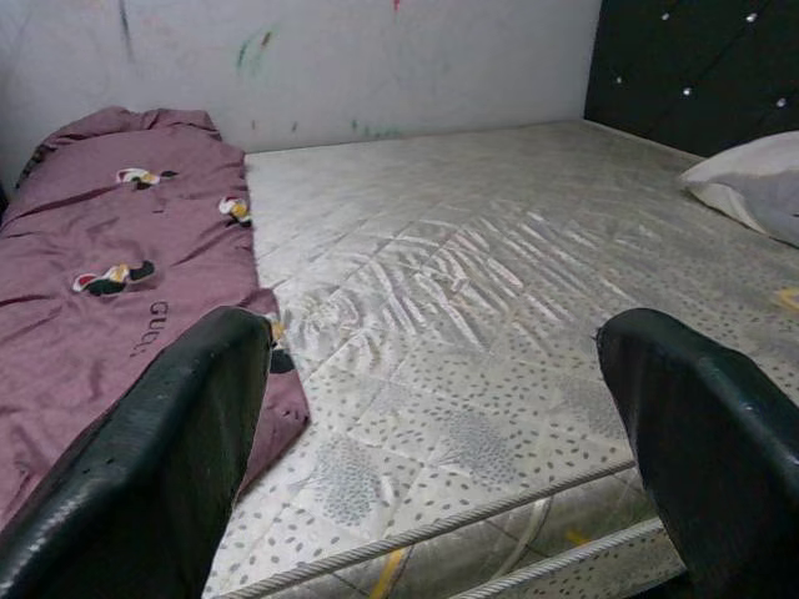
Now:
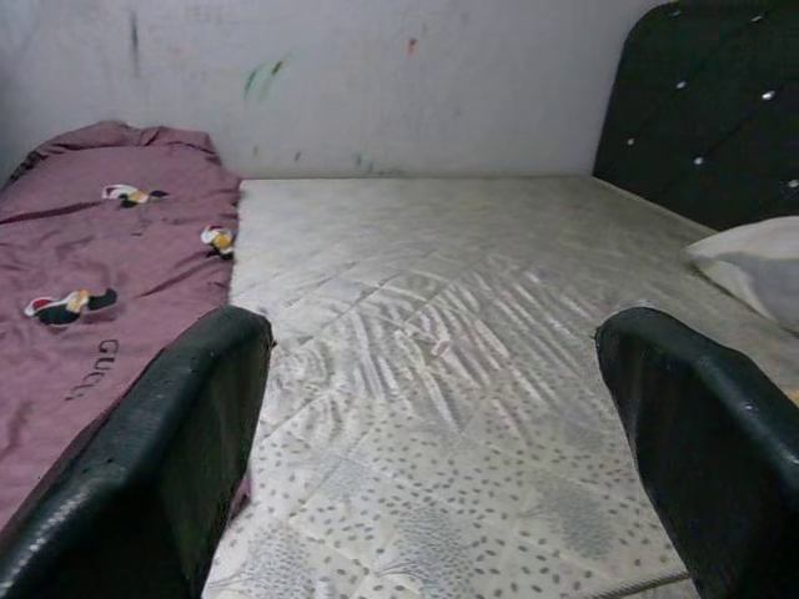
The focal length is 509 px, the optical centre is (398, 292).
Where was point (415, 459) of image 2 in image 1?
[450, 377]
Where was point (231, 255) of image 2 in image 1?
[249, 222]
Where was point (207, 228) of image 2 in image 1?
[224, 200]
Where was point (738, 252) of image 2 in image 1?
[729, 173]
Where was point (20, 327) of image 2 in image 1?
[73, 300]
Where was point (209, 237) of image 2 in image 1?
[226, 208]
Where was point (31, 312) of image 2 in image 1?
[79, 288]
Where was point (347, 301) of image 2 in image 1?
[366, 253]
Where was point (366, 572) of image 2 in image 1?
[421, 465]
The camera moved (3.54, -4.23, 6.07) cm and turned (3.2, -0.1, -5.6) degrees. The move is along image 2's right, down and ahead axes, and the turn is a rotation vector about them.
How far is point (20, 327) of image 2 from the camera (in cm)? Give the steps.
In image 1: (73, 300)
Lens distortion: small
Corrected for the turn = (73, 300) rotated by (-3.2, 0.1, 5.6) degrees = (73, 297)
Shift in x = 73 − 20 = 53 px
Pixels from centre = 73 − 398 = -325 px
Depth = (focal length × move right − pixels from centre × move ahead) ÷ shift = (509 × 3.54 − (-325) × 6.07) ÷ 53 = (1801.86 − (-1972.75)) ÷ 53 = 3774.61 ÷ 53 = 71.2 cm
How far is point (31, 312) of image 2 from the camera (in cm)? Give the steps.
In image 1: (79, 288)
Lens distortion: small
Corrected for the turn = (79, 288) rotated by (-3.2, 0.1, 5.6) degrees = (81, 285)
Shift in x = 81 − 31 = 50 px
Pixels from centre = 81 − 398 = -317 px
Depth = (focal length × move right − pixels from centre × move ahead) ÷ shift = (509 × 3.54 − (-317) × 6.07) ÷ 50 = (1801.86 − (-1924.19)) ÷ 50 = 3726.05 ÷ 50 = 74.5 cm
